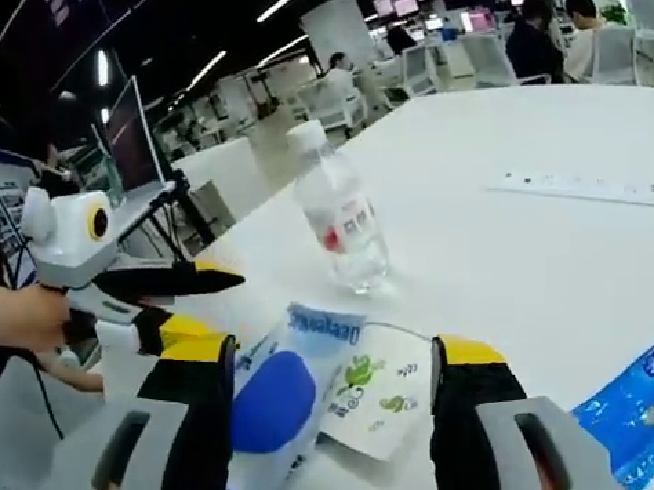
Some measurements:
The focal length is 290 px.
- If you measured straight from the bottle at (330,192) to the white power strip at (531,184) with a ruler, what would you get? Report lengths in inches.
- 11.2 inches
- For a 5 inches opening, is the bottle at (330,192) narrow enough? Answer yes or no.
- Yes
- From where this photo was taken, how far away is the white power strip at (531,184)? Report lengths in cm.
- 32.0 centimetres
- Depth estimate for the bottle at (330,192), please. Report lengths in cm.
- 23.7 centimetres
